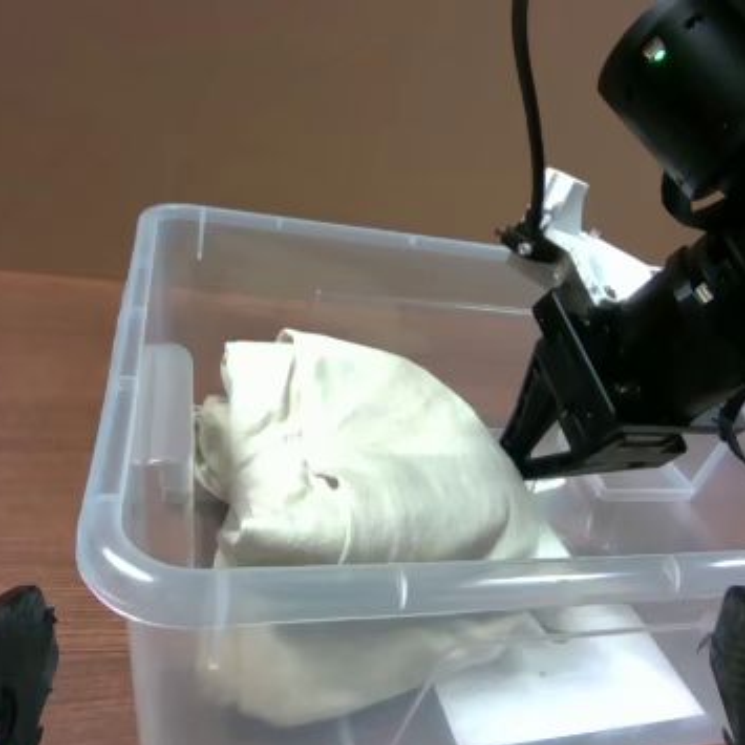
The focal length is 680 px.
The cream cloth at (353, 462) lies to the gripper's left.
Only counting the approach direction, the cream cloth is forward of the fingertip plane by 15.4 cm.
